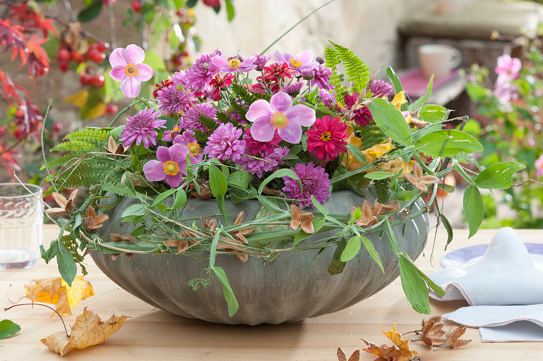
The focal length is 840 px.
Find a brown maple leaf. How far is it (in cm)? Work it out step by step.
Pixel: (84, 332)
Edge pixels: (47, 346), (128, 317)
Apparent size = sqrt((128 - 47)^2 + (346 - 317)^2) = 86 px
True size: about 8.8 cm
Depth = focal length * true size / apparent size = 840 * 8.8 / 86 = 86.0 cm
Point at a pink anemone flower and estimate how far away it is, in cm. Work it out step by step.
Pixel: (279, 119)
Edge pixels: (247, 119), (315, 119)
Apparent size = 315 - 247 = 68 px
True size: about 6.4 cm
Depth = focal length * true size / apparent size = 840 * 6.4 / 68 = 79.1 cm
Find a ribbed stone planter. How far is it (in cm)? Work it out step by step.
Pixel: (256, 279)
Edge pixels: (109, 276), (422, 249)
Apparent size = sqrt((422 - 109)^2 + (276 - 249)^2) = 314 px
True size: about 30.8 cm
Depth = focal length * true size / apparent size = 840 * 30.8 / 314 = 82.4 cm
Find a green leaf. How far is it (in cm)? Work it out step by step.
Pixel: (447, 143)
Edge pixels: (413, 144), (480, 143)
Apparent size = sqrt((480 - 413)^2 + (144 - 143)^2) = 67 px
True size: about 6.3 cm
Depth = focal length * true size / apparent size = 840 * 6.3 / 67 = 79.0 cm
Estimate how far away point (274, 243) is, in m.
0.795
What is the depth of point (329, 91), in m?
0.884
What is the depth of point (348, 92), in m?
0.857
